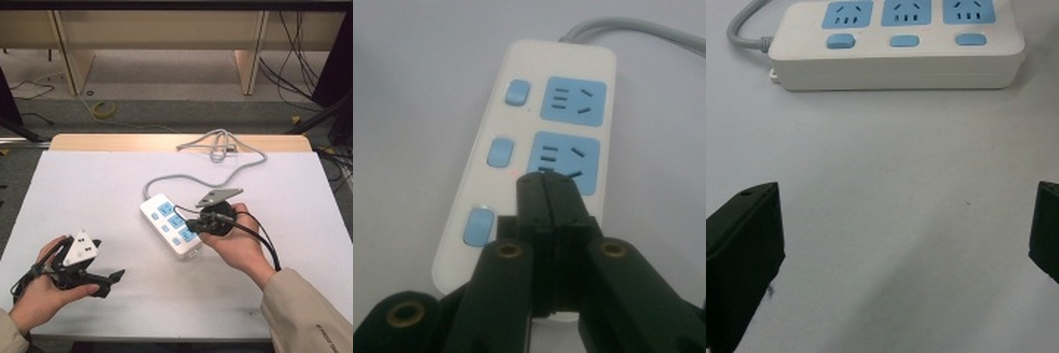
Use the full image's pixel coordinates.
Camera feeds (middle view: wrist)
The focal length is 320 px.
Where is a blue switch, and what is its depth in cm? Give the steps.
Pixel: (475, 225)
Edge pixels: (473, 247), (484, 208)
Apparent size = √((484 − 473)² + (247 − 208)²) = 41 px
True size ≈ 1.8 cm
Distance from the camera = focal length × true size / apparent size = 320 × 1.8 / 41 = 14.0 cm
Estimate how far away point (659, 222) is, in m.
0.174
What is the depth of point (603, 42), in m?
0.247
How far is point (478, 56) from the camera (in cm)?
24.6
